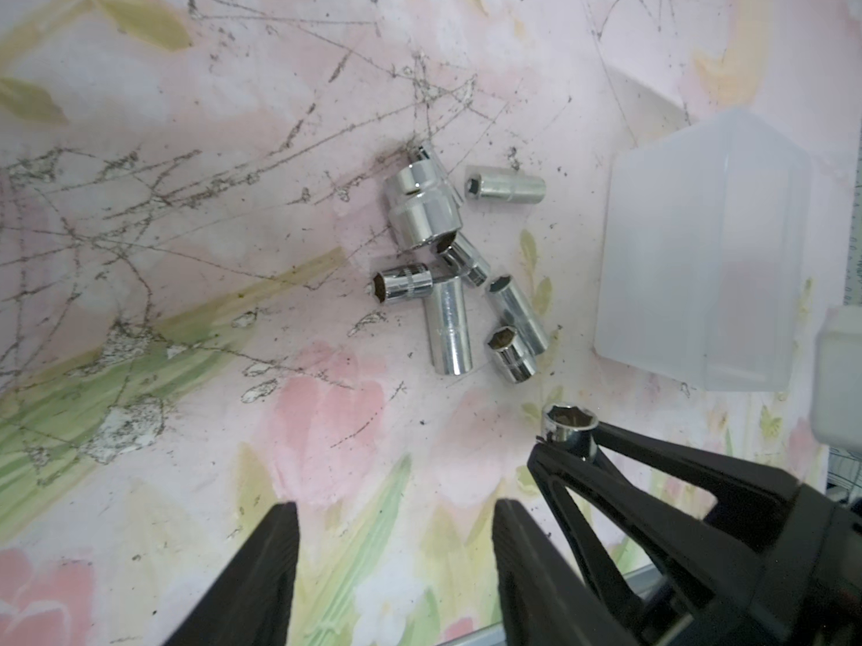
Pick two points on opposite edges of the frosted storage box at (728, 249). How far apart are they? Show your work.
True size ≈ 12.4 cm
Edges: (605, 236), (800, 257)
Size in the image = √((800 - 605)² + (257 - 236)²) = 196 px
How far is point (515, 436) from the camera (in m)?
0.243
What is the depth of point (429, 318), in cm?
19.9
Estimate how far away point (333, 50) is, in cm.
17.8
